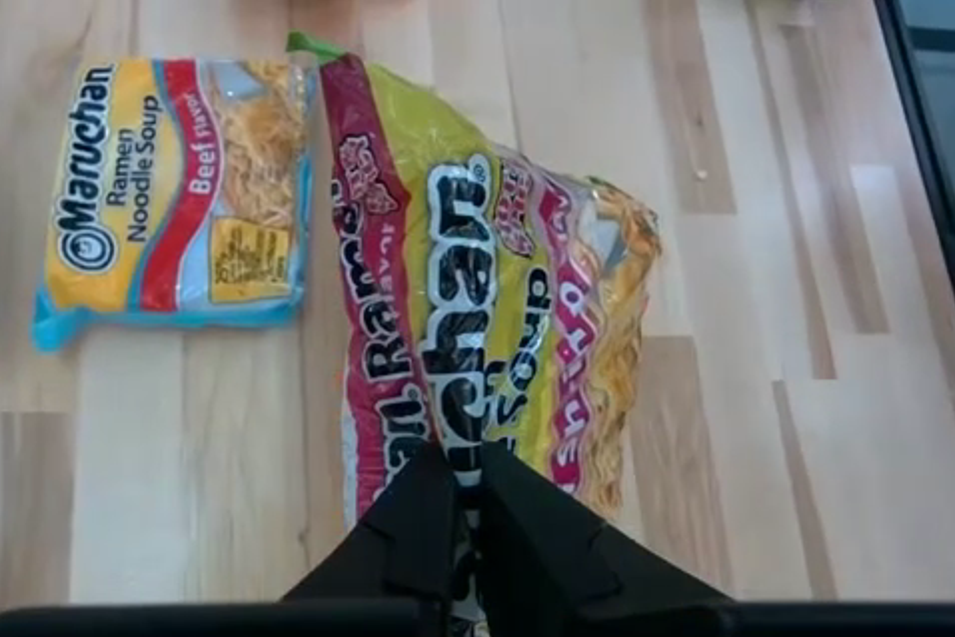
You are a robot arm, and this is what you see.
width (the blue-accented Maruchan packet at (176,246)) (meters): 0.106
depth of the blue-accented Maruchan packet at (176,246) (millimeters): 275
